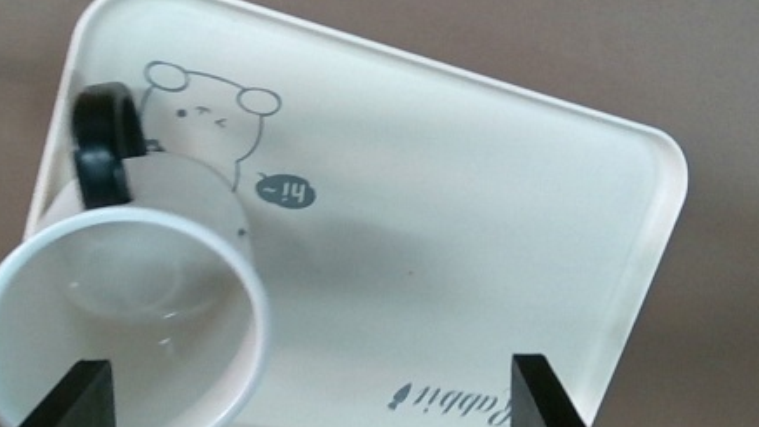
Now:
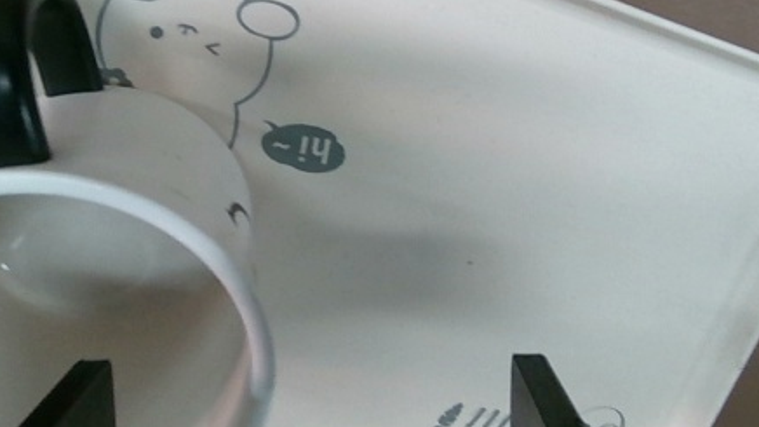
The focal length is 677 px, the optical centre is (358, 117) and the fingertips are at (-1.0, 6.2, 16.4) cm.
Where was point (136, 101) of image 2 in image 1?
[172, 161]
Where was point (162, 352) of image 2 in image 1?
[185, 343]
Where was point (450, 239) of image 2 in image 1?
[395, 255]
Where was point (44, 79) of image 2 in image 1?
[122, 149]
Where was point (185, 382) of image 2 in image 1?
[202, 360]
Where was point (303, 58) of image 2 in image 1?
[285, 127]
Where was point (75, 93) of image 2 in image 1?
[130, 157]
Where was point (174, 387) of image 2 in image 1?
[194, 365]
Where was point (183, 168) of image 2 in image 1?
[208, 204]
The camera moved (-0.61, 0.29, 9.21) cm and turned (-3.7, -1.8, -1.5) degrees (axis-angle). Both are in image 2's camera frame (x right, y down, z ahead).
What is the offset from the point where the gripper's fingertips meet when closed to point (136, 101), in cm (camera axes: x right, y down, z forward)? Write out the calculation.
In image 1: (172, 161)
Lens distortion: small
Corrected for the turn = (172, 161) rotated by (3.7, 1.8, 1.5) degrees = (195, 112)
Shift in x = 195 − 136 = 59 px
Pixels from centre = 195 − 358 = -163 px
Depth = (focal length × move right − pixels from centre × move ahead) / shift = (677 × (-0.61) − (-163) × 9.21) / 59 = (-412.97 − (-1501.23)) / 59 = 1088.26 / 59 = 18.4 cm
Right of the camera = (x − centre x) × depth / focal length = (136 − 358) × 18.4 / 677 = -6.0 cm
Down from the camera = (y − centre y) × depth / focal length = (101 − 117) × 18.4 / 677 = -0.4 cm
From the fingertips = (right, down, depth) − fingertips = (-6.0, -0.4, 18.4) − (-1.0, 6.2, 16.4) = (-5.0, -6.6, 2.0) cm
If I closed now, would that point be between the fingertips? no
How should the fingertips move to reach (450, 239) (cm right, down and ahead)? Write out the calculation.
In image 1: (395, 255)
Lens distortion: small
Corrected for the turn = (395, 255) rotated by (3.7, 1.8, 1.5) degrees = (413, 211)
Shift in x = 413 − 450 = -37 px
Pixels from centre = 413 − 358 = 55 px
Depth = (focal length × move right − pixels from centre × move ahead) / shift = (677 × (-0.61) − 55 × 9.21) / (-37) = (-412.97 − 506.55) / (-37) = -919.52 / (-37) = 24.9 cm
Right of the camera = (x − centre x) × depth / focal length = (450 − 358) × 24.9 / 677 = 3.4 cm
Down from the camera = (y − centre y) × depth / focal length = (239 − 117) × 24.9 / 677 = 4.5 cm
From the fingertips = (right, down, depth) − fingertips = (3.4, 4.5, 24.9) − (-1.0, 6.2, 16.4) = (4.4, -1.7, 8.5) cm
If I closed now, would that point be between the fingertips? no
